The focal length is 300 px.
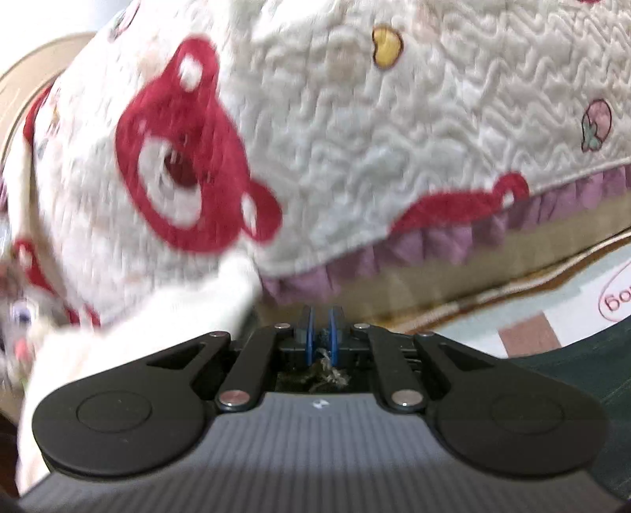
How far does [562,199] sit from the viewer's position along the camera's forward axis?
26.8 cm

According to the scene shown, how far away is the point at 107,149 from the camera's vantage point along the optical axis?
0.302 m

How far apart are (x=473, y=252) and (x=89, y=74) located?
1.839 feet

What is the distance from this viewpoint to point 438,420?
0.052m

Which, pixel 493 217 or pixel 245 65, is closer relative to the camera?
pixel 245 65

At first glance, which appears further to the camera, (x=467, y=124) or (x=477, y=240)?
(x=477, y=240)

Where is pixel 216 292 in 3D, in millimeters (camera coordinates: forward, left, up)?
(265, 93, -38)

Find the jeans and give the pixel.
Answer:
(583, 355)

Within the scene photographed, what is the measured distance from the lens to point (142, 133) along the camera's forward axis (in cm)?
28.6

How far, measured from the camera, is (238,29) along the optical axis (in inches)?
8.77

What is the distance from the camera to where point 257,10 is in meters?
0.214

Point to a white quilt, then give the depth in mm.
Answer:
(394, 138), 263 mm

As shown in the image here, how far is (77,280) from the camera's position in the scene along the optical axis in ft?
1.284

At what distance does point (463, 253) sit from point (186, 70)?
36.7 centimetres

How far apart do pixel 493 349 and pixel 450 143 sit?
23.6 cm

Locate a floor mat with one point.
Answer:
[591,312]

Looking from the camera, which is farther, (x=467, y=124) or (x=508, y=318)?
(x=508, y=318)

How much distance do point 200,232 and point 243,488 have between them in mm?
345

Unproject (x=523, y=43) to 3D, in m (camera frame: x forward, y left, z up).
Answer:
(0.187, -0.207, 0.209)

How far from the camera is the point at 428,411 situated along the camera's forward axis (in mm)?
57
